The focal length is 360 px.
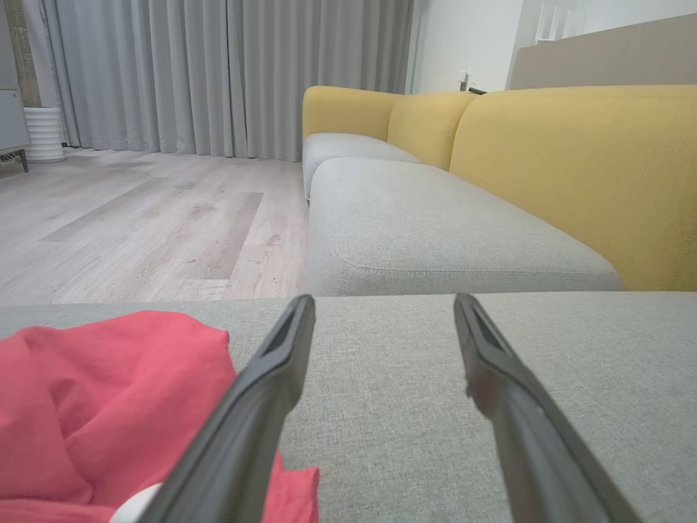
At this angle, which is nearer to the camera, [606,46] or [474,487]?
[474,487]

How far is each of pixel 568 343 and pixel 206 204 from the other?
191.0 cm

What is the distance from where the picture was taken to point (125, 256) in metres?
1.28

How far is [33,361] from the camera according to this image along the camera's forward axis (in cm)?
15.2

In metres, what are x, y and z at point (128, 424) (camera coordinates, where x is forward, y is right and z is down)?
(0.153, -0.093, 0.069)

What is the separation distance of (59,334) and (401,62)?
11.945 feet

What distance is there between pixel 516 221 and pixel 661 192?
0.857 ft

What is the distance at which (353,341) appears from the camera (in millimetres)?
283

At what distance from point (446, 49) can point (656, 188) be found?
218.8cm

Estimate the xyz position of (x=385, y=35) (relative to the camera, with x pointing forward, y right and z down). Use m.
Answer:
(3.162, 0.334, -1.991)

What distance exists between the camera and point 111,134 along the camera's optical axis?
10.460 ft

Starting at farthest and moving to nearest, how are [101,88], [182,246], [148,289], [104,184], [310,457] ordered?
[101,88] → [104,184] → [182,246] → [148,289] → [310,457]

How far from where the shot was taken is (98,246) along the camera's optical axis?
4.400 feet

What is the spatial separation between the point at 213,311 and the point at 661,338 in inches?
16.58

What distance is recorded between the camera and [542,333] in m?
0.30

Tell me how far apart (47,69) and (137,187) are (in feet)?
5.76

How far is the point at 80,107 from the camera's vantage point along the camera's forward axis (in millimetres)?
3085

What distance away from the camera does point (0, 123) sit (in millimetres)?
2036

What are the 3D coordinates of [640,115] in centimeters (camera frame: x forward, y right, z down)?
(66.3, 59.0, -29.7)

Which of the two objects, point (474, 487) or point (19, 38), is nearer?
point (474, 487)

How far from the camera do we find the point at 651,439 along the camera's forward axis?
0.19 meters

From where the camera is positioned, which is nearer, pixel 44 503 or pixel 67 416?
pixel 44 503

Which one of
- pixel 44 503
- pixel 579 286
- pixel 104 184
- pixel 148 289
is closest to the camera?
pixel 44 503
